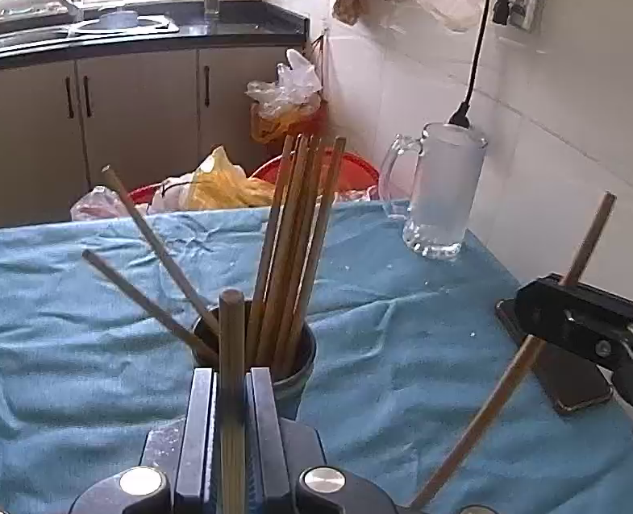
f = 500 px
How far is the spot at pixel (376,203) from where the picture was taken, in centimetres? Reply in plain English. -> Looking through the camera, the spot at pixel (376,203) is about 71.3 cm away.
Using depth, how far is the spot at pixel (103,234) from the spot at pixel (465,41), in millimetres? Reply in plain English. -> The actual distance between the spot at pixel (103,234) and the spot at pixel (465,41) is close to 662 mm.
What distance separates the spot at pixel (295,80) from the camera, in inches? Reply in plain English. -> In this image, the depth of the spot at pixel (295,80) is roughly 49.4 in.
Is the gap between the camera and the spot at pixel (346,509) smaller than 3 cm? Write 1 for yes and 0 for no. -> 0
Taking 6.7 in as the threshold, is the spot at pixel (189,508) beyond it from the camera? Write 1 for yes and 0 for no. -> 0
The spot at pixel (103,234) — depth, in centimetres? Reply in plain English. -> The camera sees the spot at pixel (103,234) at a depth of 56.2 cm.
